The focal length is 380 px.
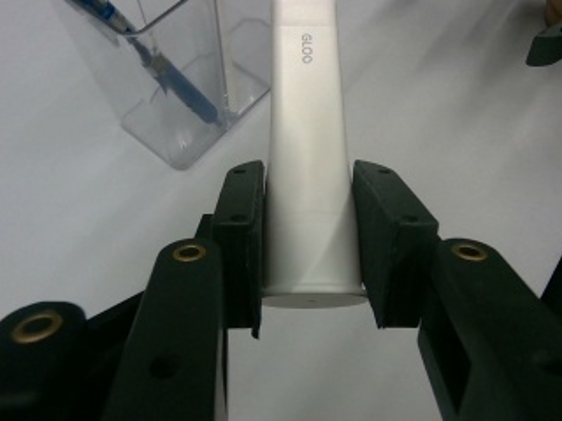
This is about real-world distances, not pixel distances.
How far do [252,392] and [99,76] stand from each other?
0.178 metres

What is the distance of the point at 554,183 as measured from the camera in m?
0.239

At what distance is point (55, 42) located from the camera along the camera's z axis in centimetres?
26.9

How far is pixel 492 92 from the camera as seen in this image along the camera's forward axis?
0.268 meters

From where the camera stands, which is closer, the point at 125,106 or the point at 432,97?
the point at 125,106

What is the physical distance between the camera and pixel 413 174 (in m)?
0.239

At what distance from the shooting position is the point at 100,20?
0.470 feet

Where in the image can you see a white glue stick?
(309, 158)

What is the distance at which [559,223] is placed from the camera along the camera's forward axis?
0.747 ft

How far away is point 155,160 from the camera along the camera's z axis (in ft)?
0.770

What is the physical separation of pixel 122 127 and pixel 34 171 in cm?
5.7

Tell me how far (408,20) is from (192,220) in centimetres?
22.7

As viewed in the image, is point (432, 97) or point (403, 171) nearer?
point (403, 171)

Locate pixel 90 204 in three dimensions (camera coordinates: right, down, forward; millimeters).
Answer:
(-111, -4, 221)

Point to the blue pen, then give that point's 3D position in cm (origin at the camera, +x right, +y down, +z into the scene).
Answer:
[164,74], at (-5.0, -5.8, 16.3)

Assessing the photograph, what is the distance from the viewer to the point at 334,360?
192 millimetres

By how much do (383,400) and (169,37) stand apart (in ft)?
0.624

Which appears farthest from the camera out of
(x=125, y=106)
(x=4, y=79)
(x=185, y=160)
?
(x=4, y=79)

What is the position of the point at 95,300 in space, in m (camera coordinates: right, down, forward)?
(-0.097, 0.047, 0.200)
